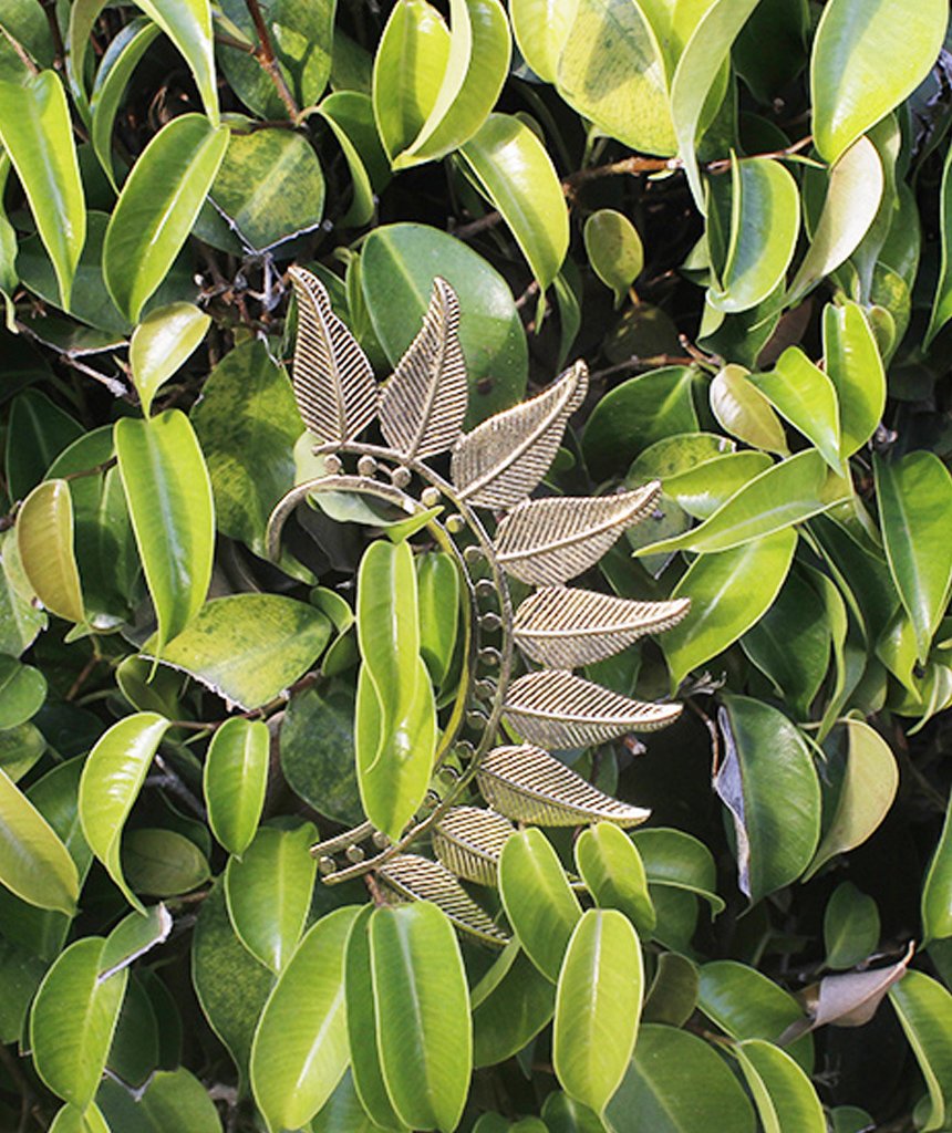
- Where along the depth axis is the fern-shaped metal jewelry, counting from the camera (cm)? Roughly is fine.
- About 25 cm.
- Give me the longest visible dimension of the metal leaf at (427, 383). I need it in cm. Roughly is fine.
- About 2 cm.
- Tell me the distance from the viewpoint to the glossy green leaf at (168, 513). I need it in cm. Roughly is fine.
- About 24 cm.
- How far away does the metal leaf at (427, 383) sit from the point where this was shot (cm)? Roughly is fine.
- About 24 cm.
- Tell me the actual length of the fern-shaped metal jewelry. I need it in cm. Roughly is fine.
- About 9 cm.
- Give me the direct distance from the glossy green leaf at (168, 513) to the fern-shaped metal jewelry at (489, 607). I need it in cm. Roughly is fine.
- About 5 cm.
